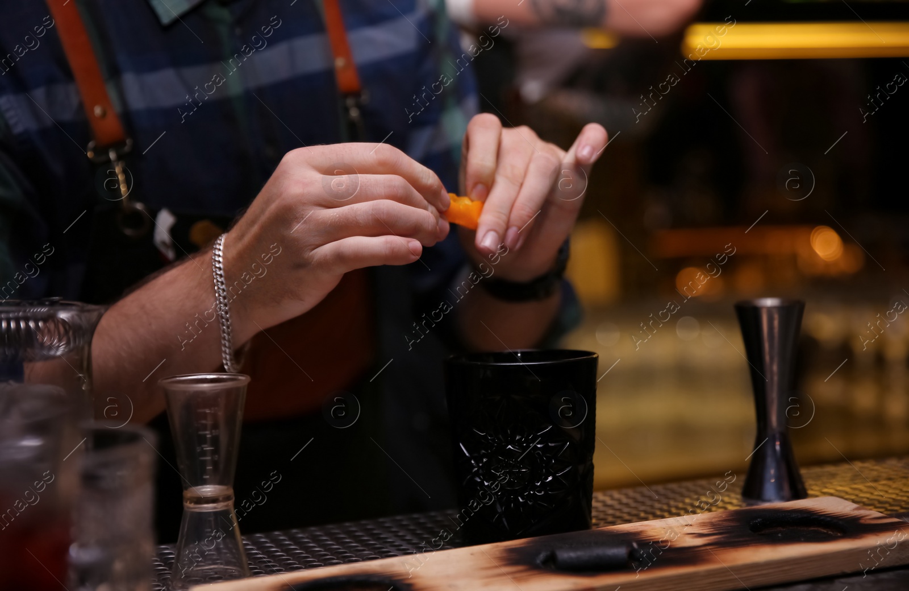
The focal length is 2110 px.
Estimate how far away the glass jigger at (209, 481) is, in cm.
107.5
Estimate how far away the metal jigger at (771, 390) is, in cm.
119.2
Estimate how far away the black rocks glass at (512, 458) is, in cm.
110.6
